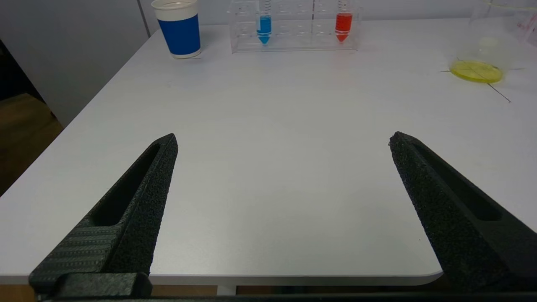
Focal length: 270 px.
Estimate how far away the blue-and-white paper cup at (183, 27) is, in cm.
46.7
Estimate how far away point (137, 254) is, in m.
0.08
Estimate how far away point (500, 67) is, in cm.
39.1
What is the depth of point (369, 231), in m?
0.23
